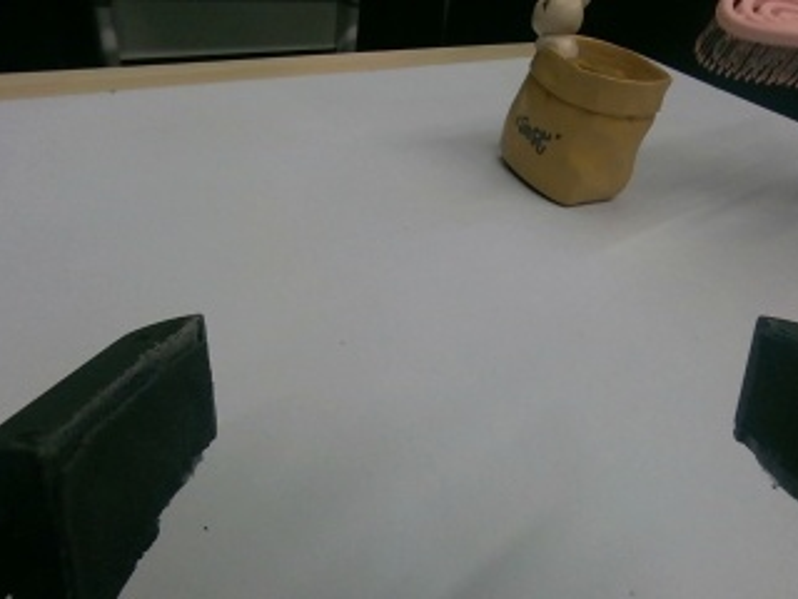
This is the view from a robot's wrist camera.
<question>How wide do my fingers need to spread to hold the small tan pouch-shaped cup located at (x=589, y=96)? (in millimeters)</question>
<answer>~73 mm</answer>
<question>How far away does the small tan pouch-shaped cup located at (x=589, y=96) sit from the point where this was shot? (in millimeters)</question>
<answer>~283 mm</answer>
